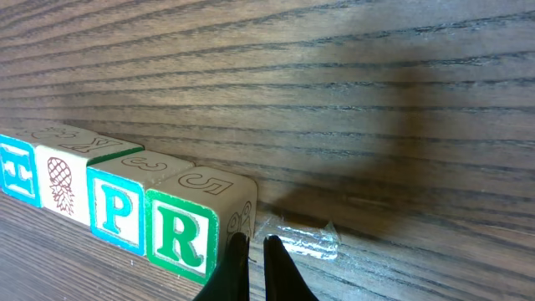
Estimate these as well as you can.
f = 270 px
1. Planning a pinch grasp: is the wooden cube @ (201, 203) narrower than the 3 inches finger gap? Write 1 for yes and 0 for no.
1
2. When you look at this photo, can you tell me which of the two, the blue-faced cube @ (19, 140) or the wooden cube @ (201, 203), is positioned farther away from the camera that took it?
The blue-faced cube.
